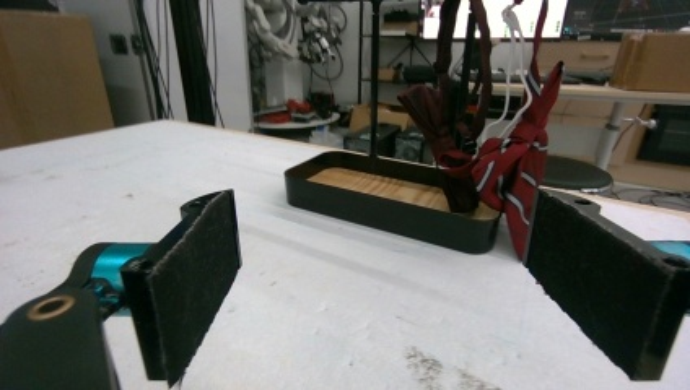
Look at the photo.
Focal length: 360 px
depth reading for the surface at (106,290) = 0.064 metres
the surface at (157,223) depth value = 0.308 metres
measured depth of the surface at (572,216) = 0.079 metres
viewer distance to the surface at (293,316) = 0.206 metres
camera depth of the surface at (521,348) = 0.185 metres
camera range to the surface at (357,254) = 0.265 metres
distance the surface at (157,223) to the surface at (357,254) = 0.179 metres
